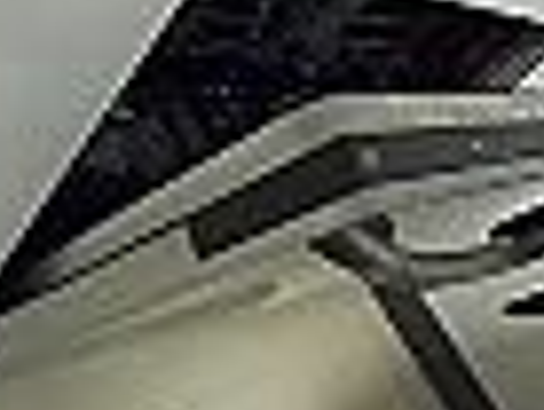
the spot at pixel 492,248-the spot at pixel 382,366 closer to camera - the spot at pixel 492,248
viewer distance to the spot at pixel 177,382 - 126.8 centimeters
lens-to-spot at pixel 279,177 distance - 43.1 centimeters
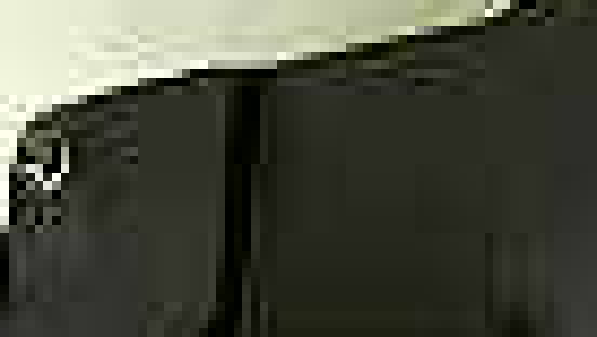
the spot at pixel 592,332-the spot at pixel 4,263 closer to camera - the spot at pixel 592,332
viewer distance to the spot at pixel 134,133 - 61.5 centimeters
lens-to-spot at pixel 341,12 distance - 85.4 centimeters
